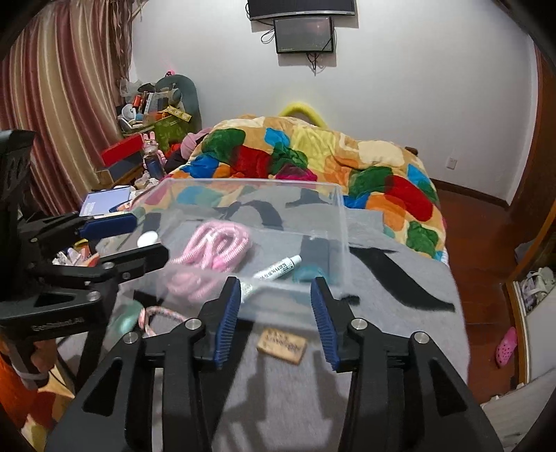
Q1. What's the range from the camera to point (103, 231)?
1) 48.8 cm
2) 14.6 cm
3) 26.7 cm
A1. 2

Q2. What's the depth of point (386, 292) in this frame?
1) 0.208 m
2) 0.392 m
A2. 1

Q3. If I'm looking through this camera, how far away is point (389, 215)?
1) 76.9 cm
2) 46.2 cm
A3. 2

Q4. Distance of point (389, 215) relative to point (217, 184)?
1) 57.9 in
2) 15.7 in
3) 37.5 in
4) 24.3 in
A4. 2

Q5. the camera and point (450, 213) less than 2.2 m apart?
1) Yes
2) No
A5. 1

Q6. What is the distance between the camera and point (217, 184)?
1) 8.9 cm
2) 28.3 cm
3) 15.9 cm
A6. 2

